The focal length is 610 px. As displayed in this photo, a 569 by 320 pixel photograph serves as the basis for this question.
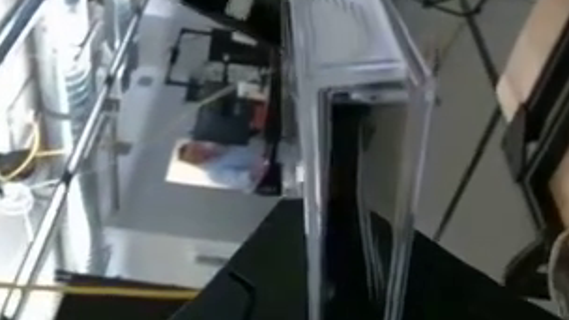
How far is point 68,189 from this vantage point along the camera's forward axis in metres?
4.802

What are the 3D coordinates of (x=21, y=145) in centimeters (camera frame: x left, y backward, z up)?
(210.9, -478.1, 12.2)

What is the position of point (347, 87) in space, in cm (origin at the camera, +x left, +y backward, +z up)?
(-0.7, -6.7, 0.8)

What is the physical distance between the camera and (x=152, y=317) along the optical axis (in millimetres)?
2223

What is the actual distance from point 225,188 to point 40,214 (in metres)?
1.451

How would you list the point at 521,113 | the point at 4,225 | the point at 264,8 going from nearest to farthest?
the point at 264,8, the point at 521,113, the point at 4,225

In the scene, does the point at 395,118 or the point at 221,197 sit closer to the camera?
the point at 395,118

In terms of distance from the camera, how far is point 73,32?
186.18 inches

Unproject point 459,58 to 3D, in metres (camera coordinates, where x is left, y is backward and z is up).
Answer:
(-0.875, -3.036, 0.510)

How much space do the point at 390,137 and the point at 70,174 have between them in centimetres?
501.9

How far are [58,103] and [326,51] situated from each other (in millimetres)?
5224

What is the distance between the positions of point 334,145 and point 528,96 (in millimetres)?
604

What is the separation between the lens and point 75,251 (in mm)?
4785

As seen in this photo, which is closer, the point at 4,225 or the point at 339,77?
the point at 339,77

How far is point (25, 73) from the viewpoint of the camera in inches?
185.55

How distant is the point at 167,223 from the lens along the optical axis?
4818mm

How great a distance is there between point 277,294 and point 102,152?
198.38 inches

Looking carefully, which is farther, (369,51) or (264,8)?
(264,8)

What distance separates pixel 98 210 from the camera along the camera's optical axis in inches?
191.11

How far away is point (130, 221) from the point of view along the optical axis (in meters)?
4.829

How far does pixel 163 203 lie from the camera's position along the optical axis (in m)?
4.836

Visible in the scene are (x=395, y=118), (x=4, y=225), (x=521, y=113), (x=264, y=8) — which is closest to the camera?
(x=395, y=118)

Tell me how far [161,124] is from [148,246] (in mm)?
969
